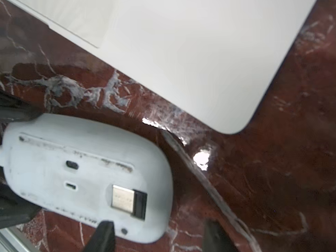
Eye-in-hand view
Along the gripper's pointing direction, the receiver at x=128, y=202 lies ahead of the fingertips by 2.0cm.
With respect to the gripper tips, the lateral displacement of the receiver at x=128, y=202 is 1.5cm left.
